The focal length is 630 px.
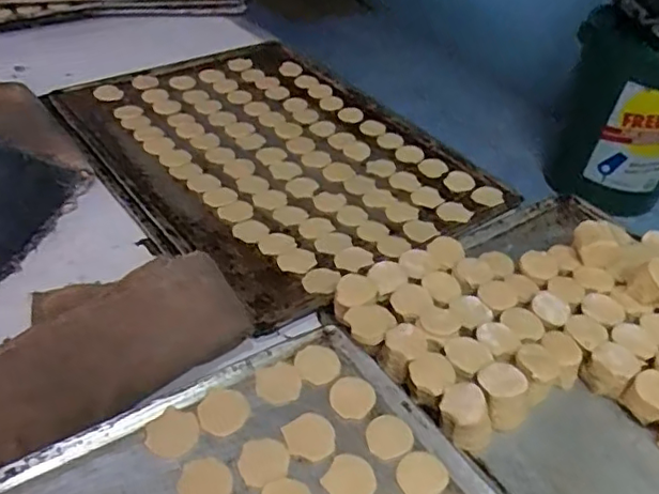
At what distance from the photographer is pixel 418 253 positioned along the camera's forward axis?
0.543 m

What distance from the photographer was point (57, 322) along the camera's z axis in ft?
1.513

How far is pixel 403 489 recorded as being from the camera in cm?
38.0

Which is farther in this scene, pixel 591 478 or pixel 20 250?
pixel 20 250

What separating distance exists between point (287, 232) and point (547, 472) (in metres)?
0.302

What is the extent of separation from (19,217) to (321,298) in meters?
0.280

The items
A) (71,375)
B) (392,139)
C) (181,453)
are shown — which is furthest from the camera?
(392,139)

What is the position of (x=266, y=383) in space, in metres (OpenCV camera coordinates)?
(-0.043, 0.093, 0.431)

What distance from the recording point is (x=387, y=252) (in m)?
0.583

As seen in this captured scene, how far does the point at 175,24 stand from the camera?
0.932 metres

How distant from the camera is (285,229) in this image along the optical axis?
23.68 inches

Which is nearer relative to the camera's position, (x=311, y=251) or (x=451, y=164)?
(x=311, y=251)

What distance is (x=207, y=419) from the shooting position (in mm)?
405

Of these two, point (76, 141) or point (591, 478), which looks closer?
point (591, 478)

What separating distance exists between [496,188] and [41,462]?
49.9 cm

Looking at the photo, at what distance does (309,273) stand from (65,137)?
0.304 metres

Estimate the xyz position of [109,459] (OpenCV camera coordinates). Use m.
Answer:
(-0.132, 0.127, 0.378)

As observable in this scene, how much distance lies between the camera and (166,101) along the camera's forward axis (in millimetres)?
774

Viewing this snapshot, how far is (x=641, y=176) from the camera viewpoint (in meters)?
1.993

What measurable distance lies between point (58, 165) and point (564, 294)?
1.571 feet

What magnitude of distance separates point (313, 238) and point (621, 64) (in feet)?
5.715

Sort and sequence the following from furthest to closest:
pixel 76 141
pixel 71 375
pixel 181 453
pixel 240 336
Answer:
pixel 76 141, pixel 240 336, pixel 71 375, pixel 181 453

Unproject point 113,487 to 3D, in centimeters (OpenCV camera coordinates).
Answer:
(-12.6, 14.0, 36.7)
